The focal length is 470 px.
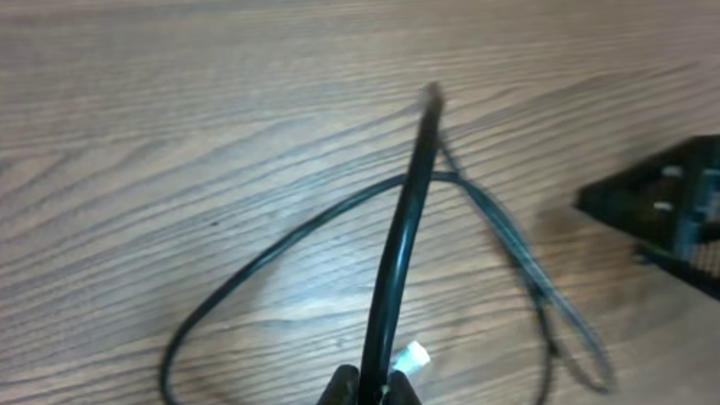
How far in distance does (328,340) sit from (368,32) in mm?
219

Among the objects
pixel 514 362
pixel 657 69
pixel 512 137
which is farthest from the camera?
pixel 657 69

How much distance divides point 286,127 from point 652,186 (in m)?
0.229

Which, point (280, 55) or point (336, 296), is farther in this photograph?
point (280, 55)

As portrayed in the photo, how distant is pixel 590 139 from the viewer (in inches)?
14.65

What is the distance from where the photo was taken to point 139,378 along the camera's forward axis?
0.267m

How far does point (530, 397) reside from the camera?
0.317 metres

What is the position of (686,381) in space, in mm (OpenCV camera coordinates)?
(256, 140, 348)

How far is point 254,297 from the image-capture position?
0.952ft

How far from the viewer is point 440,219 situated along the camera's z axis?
328 millimetres

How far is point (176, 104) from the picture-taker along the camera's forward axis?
30.4 centimetres

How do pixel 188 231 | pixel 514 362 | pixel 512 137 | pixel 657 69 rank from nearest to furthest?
pixel 188 231, pixel 514 362, pixel 512 137, pixel 657 69

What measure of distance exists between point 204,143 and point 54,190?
0.290 ft

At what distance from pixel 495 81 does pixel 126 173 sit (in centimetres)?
26.8

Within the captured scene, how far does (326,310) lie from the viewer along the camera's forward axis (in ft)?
0.978

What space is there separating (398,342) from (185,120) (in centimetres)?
19.8

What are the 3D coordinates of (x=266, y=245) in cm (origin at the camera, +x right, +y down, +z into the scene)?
(-5.9, 2.8, 29.8)

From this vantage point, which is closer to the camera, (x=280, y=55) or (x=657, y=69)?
(x=280, y=55)

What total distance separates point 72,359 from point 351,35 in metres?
0.271

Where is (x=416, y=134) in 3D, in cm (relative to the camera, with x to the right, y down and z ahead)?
(4.1, -4.8, 33.8)

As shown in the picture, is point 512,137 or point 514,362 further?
point 512,137

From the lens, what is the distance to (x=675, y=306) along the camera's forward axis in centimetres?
35.9

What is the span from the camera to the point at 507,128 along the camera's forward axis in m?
0.356
